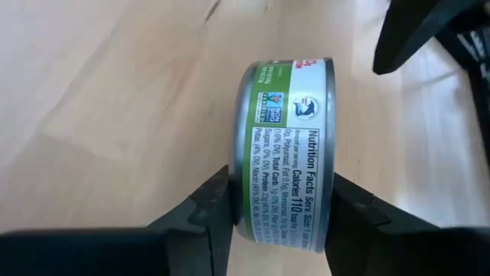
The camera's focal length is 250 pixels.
how wide would u say the tuna tin located at (281, 161) is
Tell me briefly.
It's about 3.3 centimeters across.

Check the length of the tuna tin located at (281, 161). Tell me briefly.
7.1 centimeters or so.

Please compute the straight-line distance between the green label located at (269, 96) and the tuna tin located at (281, 161). Tell me briefly.
It comes to 2.3 centimeters.

Camera-to-tuna tin located at (281, 161) range? Tell me briefly.
I'd say 8.1 centimeters.

